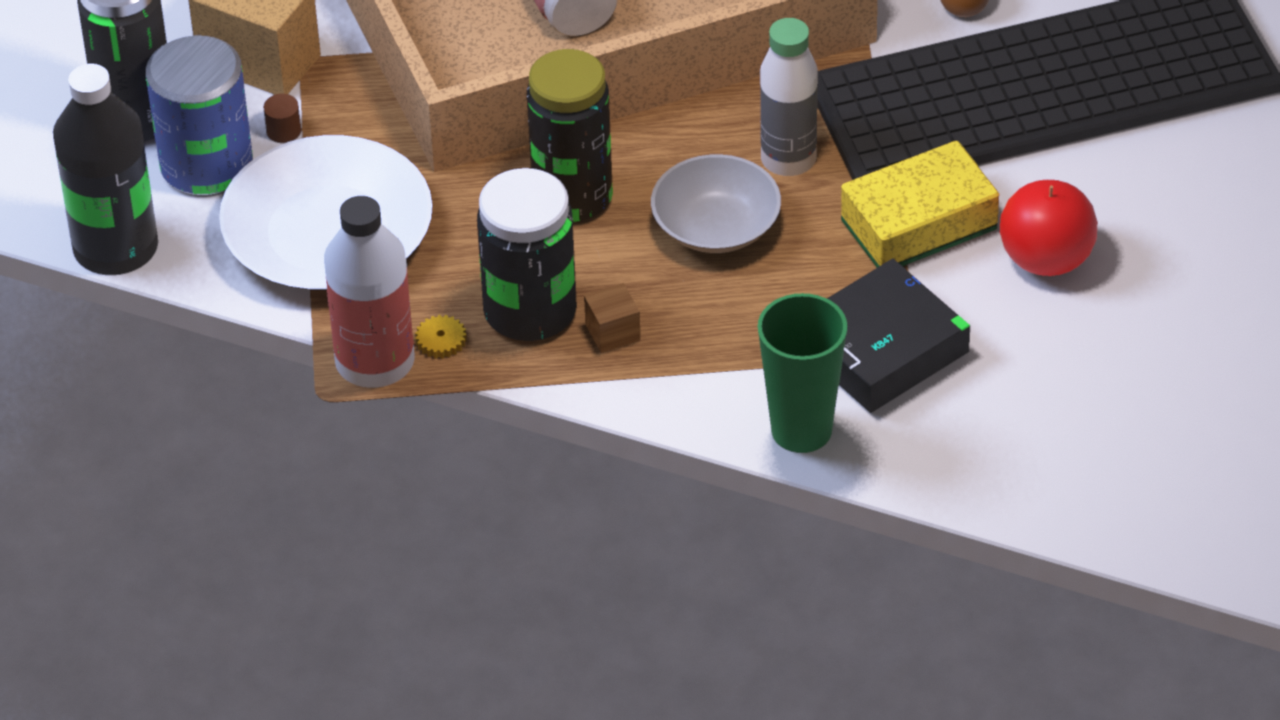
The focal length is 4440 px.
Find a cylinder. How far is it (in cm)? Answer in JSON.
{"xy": [282, 118], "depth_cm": 350.6}
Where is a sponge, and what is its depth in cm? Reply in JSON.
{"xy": [920, 206], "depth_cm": 340.7}
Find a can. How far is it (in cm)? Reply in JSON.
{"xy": [199, 114], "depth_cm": 341.9}
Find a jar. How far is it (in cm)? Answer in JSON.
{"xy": [572, 127], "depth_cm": 337.6}
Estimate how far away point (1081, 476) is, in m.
3.28
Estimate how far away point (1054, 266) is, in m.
3.38
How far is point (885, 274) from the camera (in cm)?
337.2
